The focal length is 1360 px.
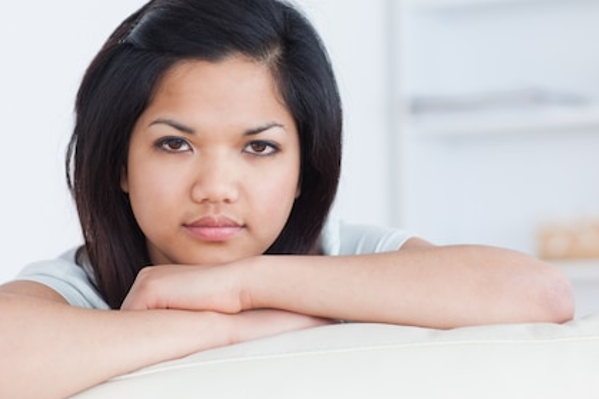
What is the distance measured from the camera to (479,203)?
4170 millimetres

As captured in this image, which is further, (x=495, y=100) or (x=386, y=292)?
(x=495, y=100)

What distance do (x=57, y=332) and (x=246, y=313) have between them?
217mm

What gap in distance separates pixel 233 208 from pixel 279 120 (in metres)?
0.11

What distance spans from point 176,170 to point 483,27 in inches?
114

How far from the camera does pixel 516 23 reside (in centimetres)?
412

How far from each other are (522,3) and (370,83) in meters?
0.56

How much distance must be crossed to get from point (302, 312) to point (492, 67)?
3.02 metres

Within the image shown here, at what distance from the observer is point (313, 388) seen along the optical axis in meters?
0.91

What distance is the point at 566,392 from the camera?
2.87 feet

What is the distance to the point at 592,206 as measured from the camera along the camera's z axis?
13.2 feet

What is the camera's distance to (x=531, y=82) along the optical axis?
162 inches

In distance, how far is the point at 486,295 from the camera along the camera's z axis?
125cm

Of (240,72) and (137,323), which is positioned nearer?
(137,323)

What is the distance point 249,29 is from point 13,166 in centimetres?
123

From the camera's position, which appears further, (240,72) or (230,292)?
(240,72)

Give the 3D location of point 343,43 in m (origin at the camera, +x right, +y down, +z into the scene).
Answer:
(0.12, -0.43, 3.78)

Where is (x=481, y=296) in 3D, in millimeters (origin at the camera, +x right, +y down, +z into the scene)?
(167, 89, 1250)

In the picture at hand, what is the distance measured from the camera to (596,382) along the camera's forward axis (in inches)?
34.4

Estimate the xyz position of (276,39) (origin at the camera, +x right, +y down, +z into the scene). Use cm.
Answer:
(-3, -18, 152)

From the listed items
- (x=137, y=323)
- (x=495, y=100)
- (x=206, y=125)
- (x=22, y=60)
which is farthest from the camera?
(x=495, y=100)

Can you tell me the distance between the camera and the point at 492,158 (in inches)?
164

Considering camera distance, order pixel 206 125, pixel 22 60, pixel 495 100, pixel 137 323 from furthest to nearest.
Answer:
pixel 495 100
pixel 22 60
pixel 206 125
pixel 137 323
